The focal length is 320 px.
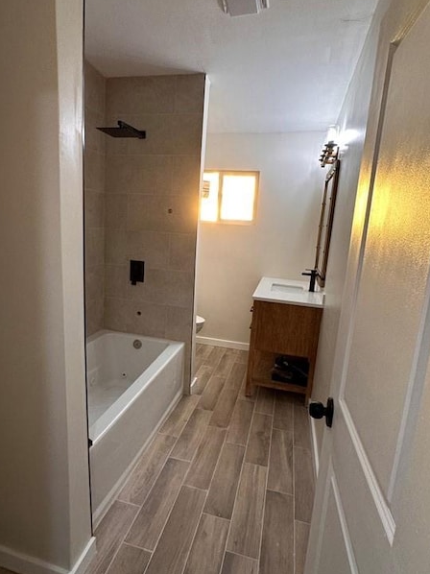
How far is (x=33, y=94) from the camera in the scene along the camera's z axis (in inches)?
37.6

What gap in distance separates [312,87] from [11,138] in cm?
226

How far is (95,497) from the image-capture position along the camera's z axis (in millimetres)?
1582

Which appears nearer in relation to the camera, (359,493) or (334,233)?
(359,493)

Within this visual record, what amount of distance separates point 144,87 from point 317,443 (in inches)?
115

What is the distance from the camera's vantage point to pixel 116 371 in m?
2.84

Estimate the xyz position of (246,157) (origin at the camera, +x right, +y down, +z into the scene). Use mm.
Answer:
(348, -1480, 3609)

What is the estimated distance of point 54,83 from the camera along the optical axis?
3.09ft

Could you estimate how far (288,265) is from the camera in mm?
3674

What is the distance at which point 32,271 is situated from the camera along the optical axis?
3.51ft

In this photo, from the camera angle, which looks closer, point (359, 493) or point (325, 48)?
point (359, 493)

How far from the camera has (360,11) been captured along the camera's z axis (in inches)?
62.2

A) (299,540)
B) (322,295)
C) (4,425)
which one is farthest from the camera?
(322,295)

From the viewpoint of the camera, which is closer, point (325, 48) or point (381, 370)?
point (381, 370)

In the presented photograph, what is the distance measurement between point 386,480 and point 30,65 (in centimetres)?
142

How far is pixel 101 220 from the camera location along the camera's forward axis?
268 cm

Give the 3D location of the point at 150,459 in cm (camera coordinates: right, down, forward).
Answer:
(-43, 112, 207)

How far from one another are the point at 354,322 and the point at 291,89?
2.26 meters

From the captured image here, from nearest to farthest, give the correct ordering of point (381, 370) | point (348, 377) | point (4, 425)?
point (381, 370) → point (348, 377) → point (4, 425)

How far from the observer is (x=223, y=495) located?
1.85 m

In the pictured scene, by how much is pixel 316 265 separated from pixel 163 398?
1.82m

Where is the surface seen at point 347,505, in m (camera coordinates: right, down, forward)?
(0.32, 0.53, 0.80)

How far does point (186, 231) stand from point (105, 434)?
159cm
